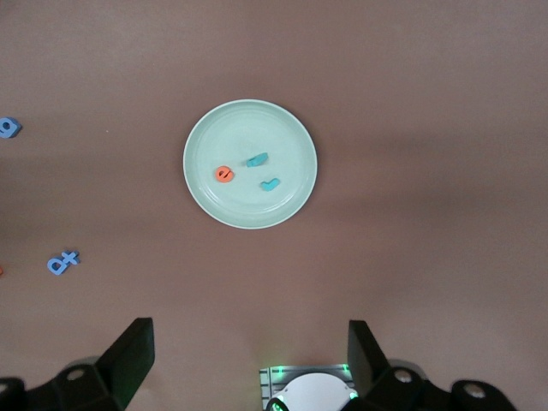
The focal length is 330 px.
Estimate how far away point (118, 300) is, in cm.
61.5
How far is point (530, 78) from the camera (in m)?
0.465
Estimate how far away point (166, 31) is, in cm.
44.4
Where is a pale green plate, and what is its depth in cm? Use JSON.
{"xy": [238, 130], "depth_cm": 48.9}
